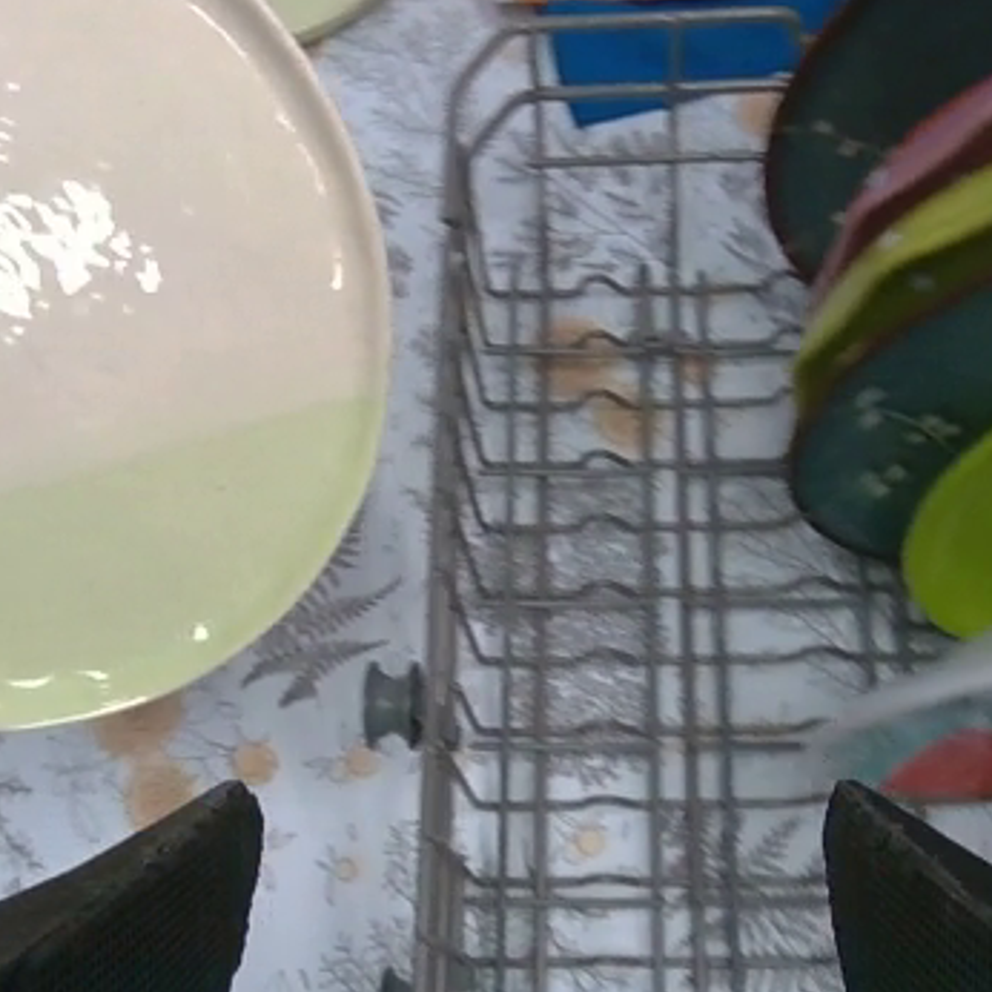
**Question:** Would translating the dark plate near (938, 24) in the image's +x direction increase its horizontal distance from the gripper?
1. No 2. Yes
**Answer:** 2. Yes

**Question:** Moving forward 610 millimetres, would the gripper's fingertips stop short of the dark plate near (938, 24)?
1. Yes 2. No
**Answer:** 2. No

